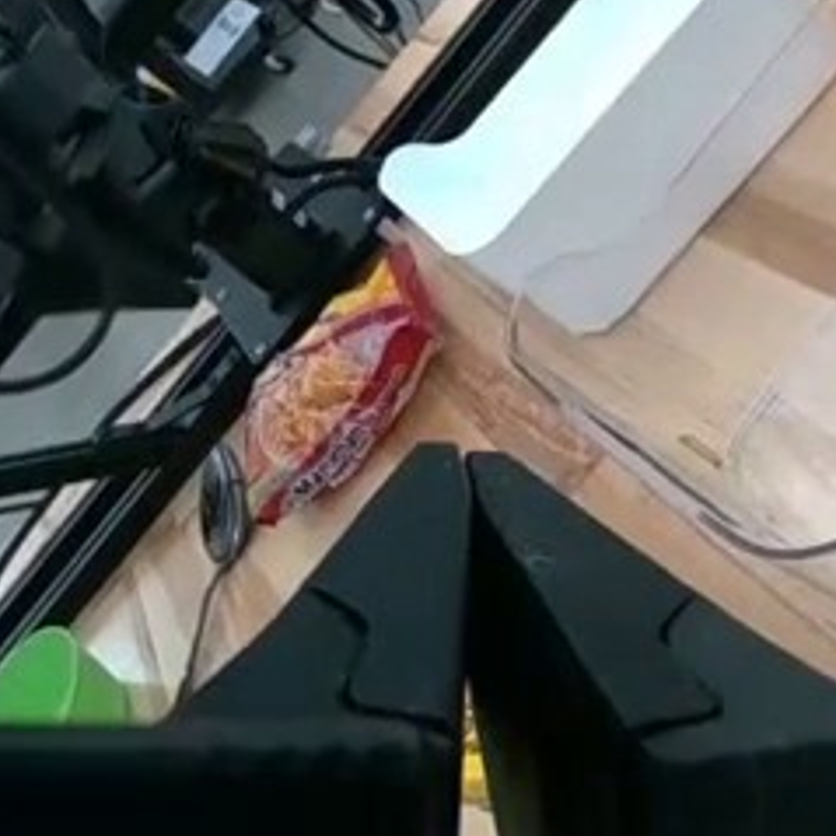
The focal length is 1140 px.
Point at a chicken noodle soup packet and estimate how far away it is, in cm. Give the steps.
Pixel: (334, 390)
Edge pixels: (249, 483), (429, 302)
Apparent size = sqrt((429 - 249)**2 + (483 - 302)**2) = 255 px
Actual size ~ 13.6 cm
Distance = focal length * actual size / apparent size = 1140 * 13.6 / 255 = 60.8 cm
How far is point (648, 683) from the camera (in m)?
0.062
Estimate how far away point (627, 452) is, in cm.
46.4
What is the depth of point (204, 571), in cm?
65.7
